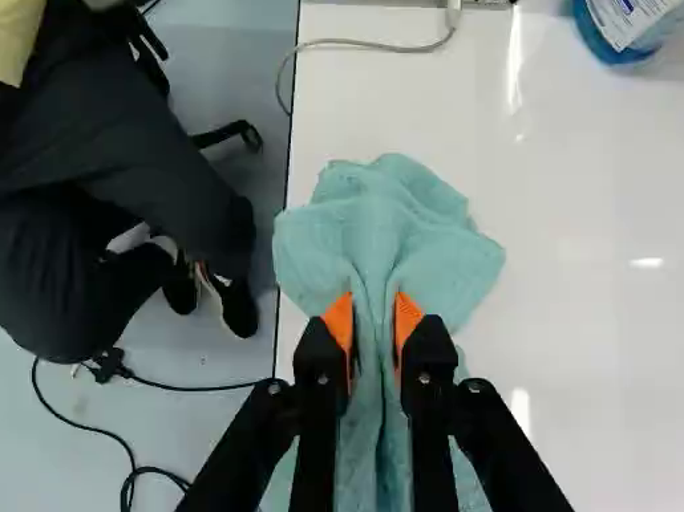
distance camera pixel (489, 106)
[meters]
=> 0.303 m
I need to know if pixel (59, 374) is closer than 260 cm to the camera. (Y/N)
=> Y
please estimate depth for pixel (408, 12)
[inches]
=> 12.6 in
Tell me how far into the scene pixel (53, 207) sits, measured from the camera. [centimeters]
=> 54.7 cm
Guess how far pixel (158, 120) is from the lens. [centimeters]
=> 52.3 cm
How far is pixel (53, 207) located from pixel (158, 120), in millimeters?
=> 226 mm
